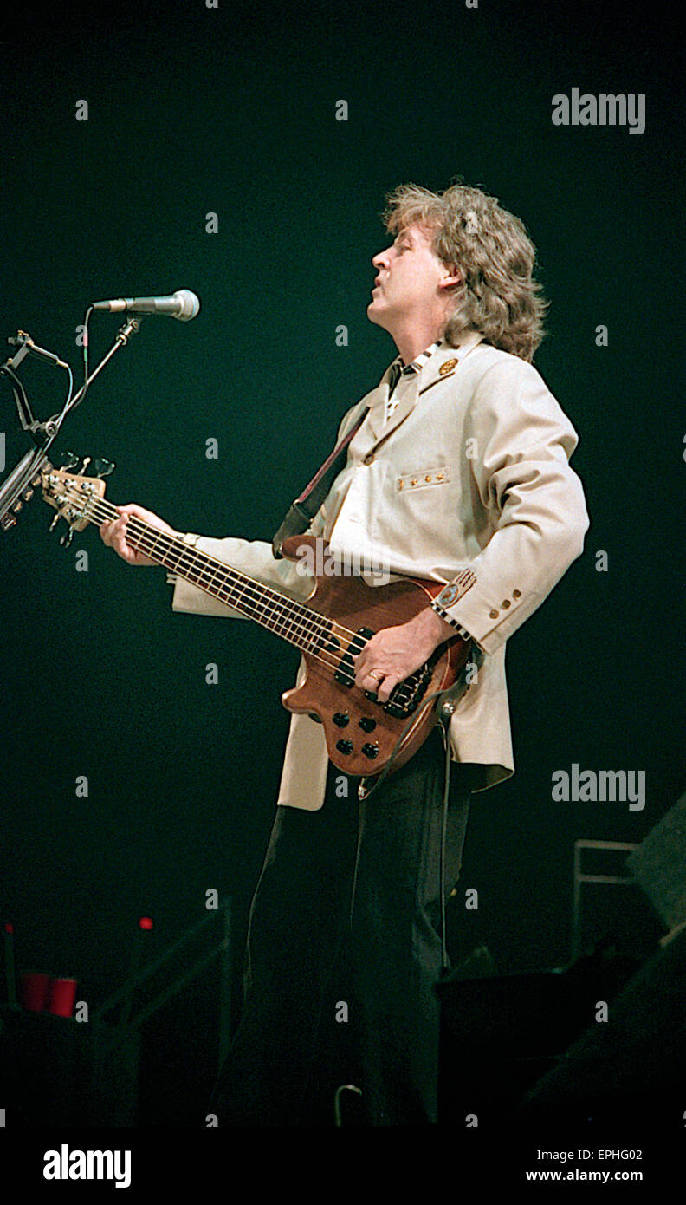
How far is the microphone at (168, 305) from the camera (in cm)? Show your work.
Opposite edges: (92, 305), (199, 305)
Real size across the view ≈ 26.0 cm
Size in the image = 199 - 92 = 107 px
Focal length ≈ 1100 px
Depth = focal length × real size / size in the image = 1100 × 26.0 / 107 = 267.3 cm
